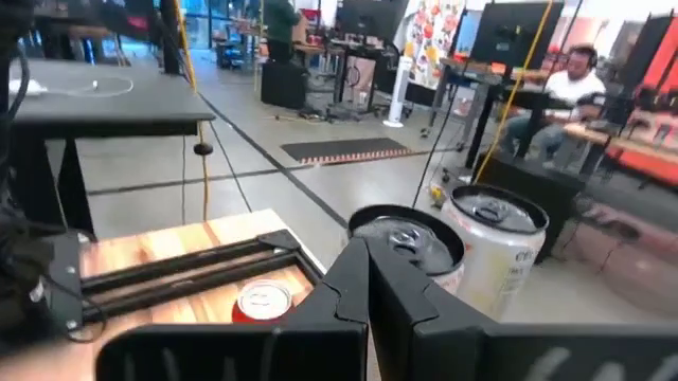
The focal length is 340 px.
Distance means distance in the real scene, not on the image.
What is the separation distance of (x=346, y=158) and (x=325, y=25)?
2.55 meters

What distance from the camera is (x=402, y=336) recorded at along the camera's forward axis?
6.9cm

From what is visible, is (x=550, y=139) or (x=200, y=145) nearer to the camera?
(x=200, y=145)

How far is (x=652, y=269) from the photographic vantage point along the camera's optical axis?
232.0 cm

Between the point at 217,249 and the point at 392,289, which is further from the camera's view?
the point at 217,249

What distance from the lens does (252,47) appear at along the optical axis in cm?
550.7

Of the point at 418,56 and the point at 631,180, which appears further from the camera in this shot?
the point at 418,56

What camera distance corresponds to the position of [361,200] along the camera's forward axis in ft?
8.65

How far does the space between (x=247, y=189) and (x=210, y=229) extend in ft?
6.31

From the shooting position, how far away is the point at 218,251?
1.864 ft

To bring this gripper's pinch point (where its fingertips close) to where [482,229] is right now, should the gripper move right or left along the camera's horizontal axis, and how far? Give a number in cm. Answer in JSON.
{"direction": "right", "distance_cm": 6.6}

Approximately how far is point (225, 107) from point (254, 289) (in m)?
4.38

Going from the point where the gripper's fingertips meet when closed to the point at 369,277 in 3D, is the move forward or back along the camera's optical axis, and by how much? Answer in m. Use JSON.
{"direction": "back", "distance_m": 0.025}

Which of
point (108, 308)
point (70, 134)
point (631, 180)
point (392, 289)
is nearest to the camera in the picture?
point (392, 289)

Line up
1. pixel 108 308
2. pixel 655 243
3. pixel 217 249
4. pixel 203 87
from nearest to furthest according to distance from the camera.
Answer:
pixel 108 308, pixel 217 249, pixel 655 243, pixel 203 87

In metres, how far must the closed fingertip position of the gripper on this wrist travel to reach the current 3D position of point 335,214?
2.28

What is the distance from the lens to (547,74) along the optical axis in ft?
9.09

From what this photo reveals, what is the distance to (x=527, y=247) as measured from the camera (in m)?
0.18

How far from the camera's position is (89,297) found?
45.0 centimetres

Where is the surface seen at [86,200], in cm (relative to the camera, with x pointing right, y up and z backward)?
(-88.3, -2.9, -120.2)

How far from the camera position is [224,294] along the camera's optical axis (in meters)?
0.51

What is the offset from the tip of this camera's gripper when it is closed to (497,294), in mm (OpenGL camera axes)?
(79, -39, -80)

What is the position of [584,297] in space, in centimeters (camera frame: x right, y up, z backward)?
(143.6, -61.1, -196.1)

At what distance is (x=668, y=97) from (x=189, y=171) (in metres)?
3.26

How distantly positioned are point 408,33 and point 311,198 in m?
4.00

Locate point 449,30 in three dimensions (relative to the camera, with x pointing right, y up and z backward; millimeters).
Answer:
(1639, 2335, -4907)

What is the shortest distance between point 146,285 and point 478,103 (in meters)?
3.53
